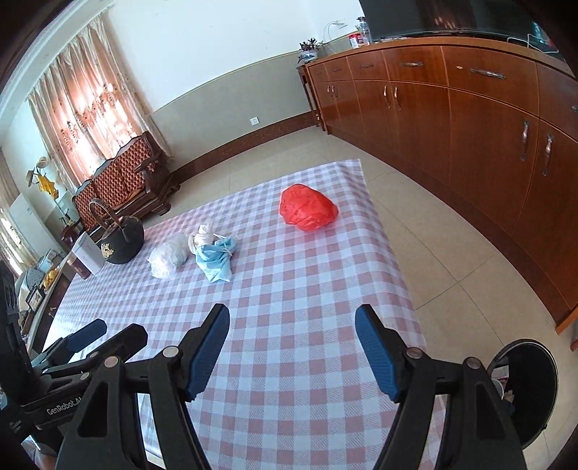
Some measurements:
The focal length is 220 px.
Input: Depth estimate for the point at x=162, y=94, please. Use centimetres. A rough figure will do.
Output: 173 cm
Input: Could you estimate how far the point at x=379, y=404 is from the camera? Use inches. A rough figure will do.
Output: 5 in
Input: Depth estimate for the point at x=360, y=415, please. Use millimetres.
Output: 136 mm
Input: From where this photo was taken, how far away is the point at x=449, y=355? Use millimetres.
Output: 465 mm
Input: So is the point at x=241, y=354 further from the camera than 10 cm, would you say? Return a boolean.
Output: true
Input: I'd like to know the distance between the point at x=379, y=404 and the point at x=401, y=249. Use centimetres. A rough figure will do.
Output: 76 cm
